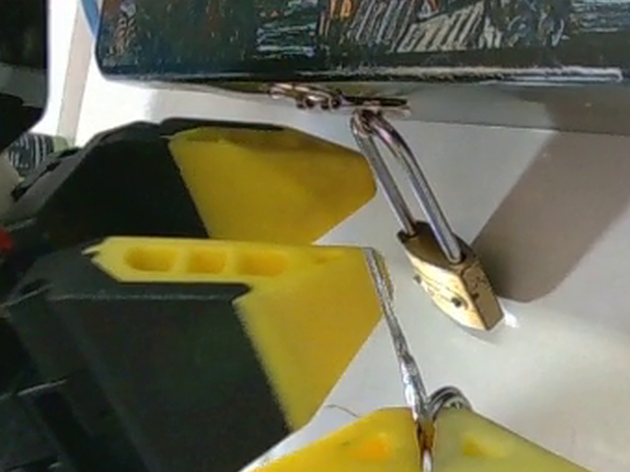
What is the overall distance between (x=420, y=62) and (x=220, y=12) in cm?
8.1

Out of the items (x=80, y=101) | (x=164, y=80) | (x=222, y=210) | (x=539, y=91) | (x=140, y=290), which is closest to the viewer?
(x=539, y=91)

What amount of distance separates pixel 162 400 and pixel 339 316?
0.040 metres

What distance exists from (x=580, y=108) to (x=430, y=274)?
86 mm

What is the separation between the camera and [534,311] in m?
0.202

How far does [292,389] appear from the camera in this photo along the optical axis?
156mm

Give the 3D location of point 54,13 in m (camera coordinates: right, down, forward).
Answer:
(-0.218, -0.189, 0.638)

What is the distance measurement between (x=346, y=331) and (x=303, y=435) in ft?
0.474

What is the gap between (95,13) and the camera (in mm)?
537

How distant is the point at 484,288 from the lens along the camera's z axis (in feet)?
0.656

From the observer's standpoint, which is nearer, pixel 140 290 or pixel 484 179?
pixel 140 290

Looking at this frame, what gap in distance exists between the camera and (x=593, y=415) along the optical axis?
18.4 cm

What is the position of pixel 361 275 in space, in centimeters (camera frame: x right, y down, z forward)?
(1.1, 0.9, 16.5)

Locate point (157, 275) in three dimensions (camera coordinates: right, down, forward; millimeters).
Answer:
(-32, 8, 156)

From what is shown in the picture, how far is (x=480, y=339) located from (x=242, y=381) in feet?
0.299

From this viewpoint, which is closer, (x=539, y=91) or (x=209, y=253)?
(x=539, y=91)

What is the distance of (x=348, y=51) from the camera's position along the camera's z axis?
0.136 meters

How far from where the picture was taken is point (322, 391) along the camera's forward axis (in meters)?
0.161

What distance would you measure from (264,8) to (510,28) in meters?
0.077

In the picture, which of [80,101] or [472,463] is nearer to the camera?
[472,463]

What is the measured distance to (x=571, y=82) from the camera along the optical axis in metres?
0.095

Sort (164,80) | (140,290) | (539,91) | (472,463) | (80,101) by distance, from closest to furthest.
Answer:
1. (472,463)
2. (539,91)
3. (140,290)
4. (164,80)
5. (80,101)

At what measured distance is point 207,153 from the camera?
22.6cm
